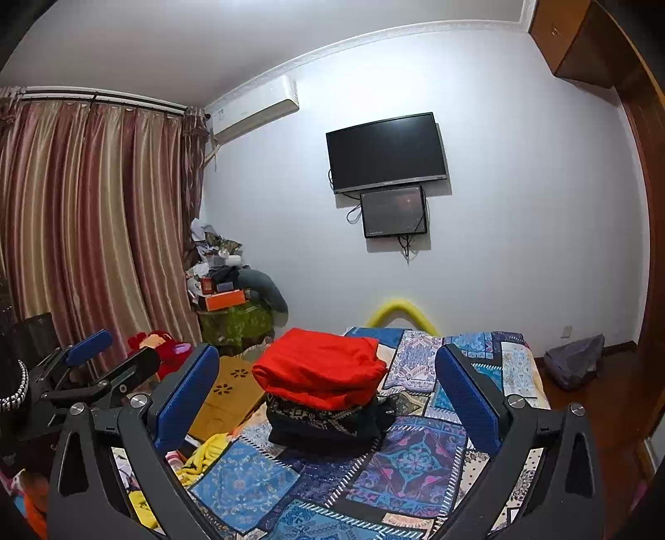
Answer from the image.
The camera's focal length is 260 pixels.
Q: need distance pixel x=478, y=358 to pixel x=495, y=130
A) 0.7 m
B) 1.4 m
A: B) 1.4 m
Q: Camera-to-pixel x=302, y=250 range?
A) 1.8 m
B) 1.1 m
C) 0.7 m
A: A) 1.8 m
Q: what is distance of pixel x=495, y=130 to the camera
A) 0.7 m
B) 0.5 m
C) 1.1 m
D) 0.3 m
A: C) 1.1 m
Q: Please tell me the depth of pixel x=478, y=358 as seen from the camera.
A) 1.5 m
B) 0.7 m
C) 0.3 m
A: B) 0.7 m
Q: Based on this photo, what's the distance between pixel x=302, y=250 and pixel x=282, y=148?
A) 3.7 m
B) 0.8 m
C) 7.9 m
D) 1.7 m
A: B) 0.8 m
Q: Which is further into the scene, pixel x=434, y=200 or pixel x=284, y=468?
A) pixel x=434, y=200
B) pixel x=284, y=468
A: A) pixel x=434, y=200
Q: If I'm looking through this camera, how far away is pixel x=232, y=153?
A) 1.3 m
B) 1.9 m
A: B) 1.9 m
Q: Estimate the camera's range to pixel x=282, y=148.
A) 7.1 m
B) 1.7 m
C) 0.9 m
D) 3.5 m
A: B) 1.7 m
